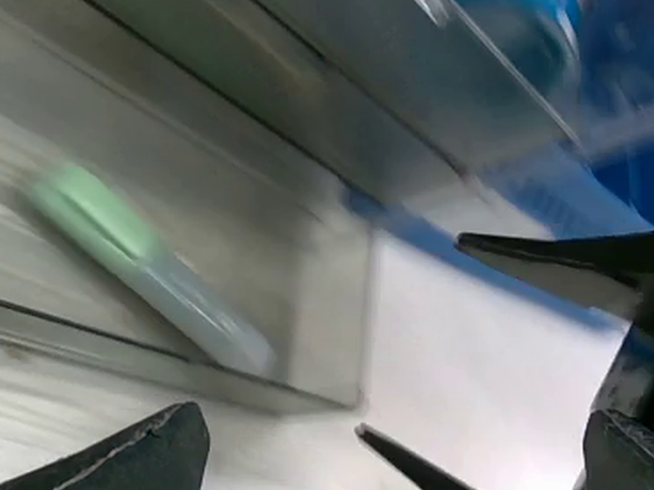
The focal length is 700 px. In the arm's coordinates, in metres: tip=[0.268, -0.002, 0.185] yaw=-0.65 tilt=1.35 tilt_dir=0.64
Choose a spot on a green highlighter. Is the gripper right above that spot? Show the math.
Green highlighter: pixel (68, 196)
Where the gripper would land: (46, 485)
Error right in the image ~ -0.021 m, ignoring height (the point only appears right of the landing spot because of the viewpoint)
Error up in the image ~ 0.101 m
Image right, in the arm's axes = (cos(yaw), sin(yaw)) = (cos(-0.65), sin(-0.65)) = (0.796, -0.605)
Image up, in the arm's axes = (-sin(yaw), cos(yaw)) = (0.605, 0.796)
Move = error right * image right + error up * image up = -0.021 * (0.796, -0.605) + 0.101 * (0.605, 0.796) = (0.044, 0.093) m
Goal = tip + move = (0.268, -0.002) + (0.044, 0.093) = (0.312, 0.091) m
Length of the move = sqrt(0.044**2 + 0.093**2) = 0.103 m
Lined up (within 0.02 m)? 0.103 >= 0.02, so no
